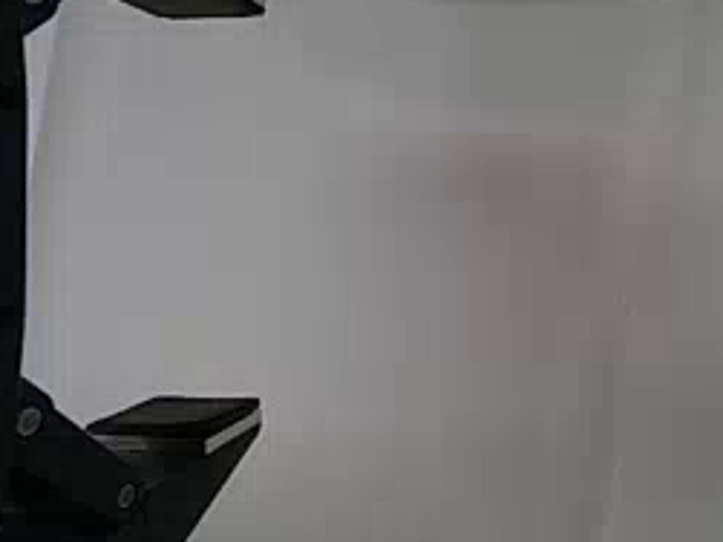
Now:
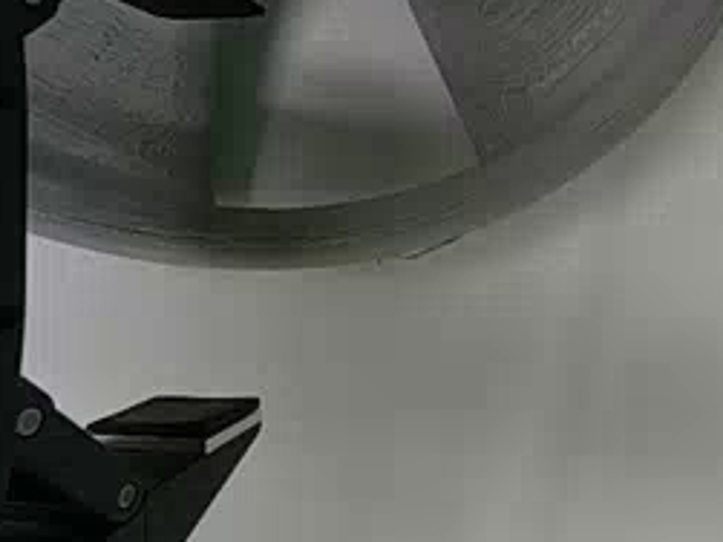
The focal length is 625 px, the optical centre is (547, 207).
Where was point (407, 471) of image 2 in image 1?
[559, 140]
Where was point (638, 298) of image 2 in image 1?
out of view
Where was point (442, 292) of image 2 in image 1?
[580, 0]
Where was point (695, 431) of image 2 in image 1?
out of view
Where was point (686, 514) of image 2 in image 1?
out of view
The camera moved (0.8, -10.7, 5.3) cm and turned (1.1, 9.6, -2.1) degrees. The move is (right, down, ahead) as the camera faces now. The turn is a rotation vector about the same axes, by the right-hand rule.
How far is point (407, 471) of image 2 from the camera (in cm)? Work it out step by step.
In image 1: (559, 140)
Lens distortion: small
Corrected for the turn = (559, 140) rotated by (-1.1, -9.6, 2.1) degrees = (456, 150)
Shift in y = 150 − 471 = -321 px
Pixels from centre = 150 − 207 = -57 px
Depth = (focal length × move down − pixels from centre × move ahead) ÷ shift = (625 × (-10.7) − (-57) × 5.3) ÷ (-321) = (-6687.5 − (-302.1)) ÷ (-321) = -6385.4 ÷ (-321) = 19.9 cm
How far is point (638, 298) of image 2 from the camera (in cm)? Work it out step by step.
In image 1: out of view, so can't triangulate
Depth by eye ≈ 21.3 cm
